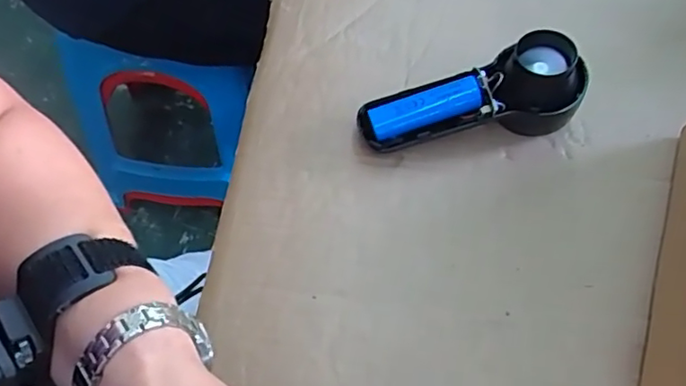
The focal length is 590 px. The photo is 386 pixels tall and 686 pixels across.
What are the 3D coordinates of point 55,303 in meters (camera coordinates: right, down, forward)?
(-0.119, 0.046, 0.245)

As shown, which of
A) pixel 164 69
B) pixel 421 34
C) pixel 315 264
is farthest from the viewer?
pixel 164 69

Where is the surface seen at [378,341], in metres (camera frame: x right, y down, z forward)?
(0.020, 0.082, 0.328)

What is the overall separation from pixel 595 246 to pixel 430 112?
0.133 m

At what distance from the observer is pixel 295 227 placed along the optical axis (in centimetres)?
36.6

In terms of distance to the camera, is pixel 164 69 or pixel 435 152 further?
pixel 164 69

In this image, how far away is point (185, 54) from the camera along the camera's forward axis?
28.82 inches

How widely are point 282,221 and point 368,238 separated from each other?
55mm

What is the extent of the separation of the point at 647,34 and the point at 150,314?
0.435m

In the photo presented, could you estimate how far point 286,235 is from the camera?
0.363 meters

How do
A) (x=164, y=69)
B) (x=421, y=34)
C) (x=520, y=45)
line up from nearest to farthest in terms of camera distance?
(x=520, y=45)
(x=421, y=34)
(x=164, y=69)

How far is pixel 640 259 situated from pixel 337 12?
27.8cm

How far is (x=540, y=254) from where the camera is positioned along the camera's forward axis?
0.362 meters

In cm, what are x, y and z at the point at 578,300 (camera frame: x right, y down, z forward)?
(13.9, 6.3, 34.9)

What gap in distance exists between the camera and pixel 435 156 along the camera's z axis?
1.301ft

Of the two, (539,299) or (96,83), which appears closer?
(539,299)

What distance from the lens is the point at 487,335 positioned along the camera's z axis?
330 millimetres

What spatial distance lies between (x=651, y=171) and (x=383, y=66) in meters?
0.197

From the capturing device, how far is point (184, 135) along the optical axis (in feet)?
4.275

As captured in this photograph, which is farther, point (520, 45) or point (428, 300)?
point (520, 45)

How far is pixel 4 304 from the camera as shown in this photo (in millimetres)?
264

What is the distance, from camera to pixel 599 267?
0.360 metres

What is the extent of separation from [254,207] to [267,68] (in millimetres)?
116
